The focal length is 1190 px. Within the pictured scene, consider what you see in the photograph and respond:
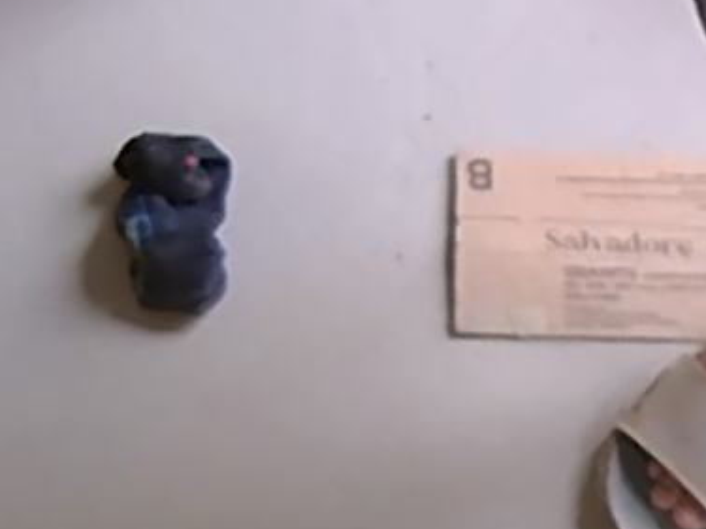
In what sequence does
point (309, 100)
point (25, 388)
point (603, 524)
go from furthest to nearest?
point (309, 100), point (25, 388), point (603, 524)

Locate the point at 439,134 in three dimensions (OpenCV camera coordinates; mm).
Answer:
(75, -112, 1023)

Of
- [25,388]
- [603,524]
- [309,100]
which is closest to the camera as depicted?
[603,524]

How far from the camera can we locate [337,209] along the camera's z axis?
0.991 metres

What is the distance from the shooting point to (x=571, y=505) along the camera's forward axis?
2.805 feet

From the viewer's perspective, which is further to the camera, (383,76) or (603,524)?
(383,76)

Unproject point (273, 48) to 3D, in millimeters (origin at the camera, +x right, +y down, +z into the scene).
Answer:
(-71, -195, 1074)

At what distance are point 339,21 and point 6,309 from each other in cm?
38.8

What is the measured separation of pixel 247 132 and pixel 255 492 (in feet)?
1.054

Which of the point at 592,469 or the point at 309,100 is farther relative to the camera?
the point at 309,100

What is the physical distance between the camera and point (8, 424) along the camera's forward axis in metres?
0.917

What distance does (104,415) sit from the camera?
2.983ft

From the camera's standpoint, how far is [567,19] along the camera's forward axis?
105.5 centimetres

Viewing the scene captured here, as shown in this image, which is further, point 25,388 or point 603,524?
point 25,388

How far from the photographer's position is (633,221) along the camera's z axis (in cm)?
96.6

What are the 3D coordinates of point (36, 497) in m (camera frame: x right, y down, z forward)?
(-0.232, 0.171, 0.887)

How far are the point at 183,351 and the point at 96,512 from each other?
0.137 m

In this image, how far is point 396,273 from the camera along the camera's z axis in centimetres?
95.8

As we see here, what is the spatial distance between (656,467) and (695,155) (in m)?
0.281

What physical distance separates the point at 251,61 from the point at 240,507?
40.8 cm

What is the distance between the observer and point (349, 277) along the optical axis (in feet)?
3.139

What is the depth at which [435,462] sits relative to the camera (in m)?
0.876

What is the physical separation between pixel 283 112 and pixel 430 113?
128mm
